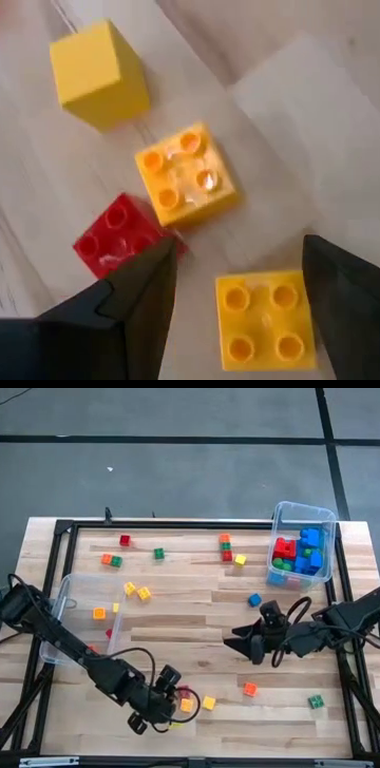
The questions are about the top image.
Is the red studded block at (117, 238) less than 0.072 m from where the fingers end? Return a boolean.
true
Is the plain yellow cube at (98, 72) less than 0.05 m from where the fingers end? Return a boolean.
false
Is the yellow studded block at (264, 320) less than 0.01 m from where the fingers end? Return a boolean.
false
